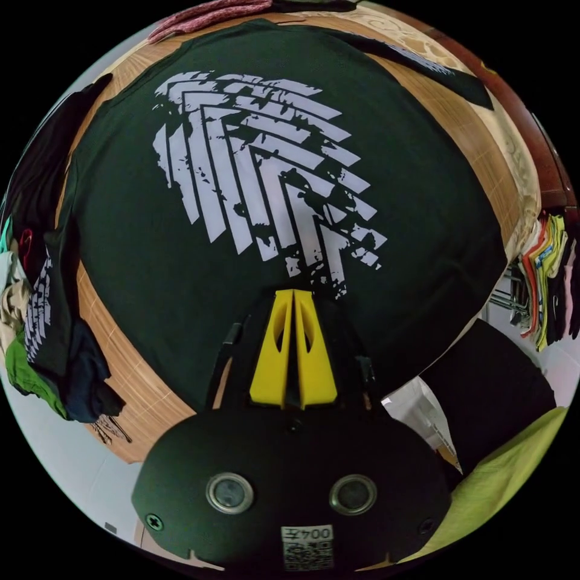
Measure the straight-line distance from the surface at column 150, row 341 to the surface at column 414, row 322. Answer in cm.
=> Estimated: 42.0 centimetres.
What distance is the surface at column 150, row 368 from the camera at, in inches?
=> That's 9.2 inches.
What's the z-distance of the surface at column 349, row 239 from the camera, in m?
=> 0.185 metres, roughly.
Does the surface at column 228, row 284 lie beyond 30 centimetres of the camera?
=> no
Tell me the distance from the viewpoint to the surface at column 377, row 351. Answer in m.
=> 0.225 metres.
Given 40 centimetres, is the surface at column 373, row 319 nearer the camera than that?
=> yes
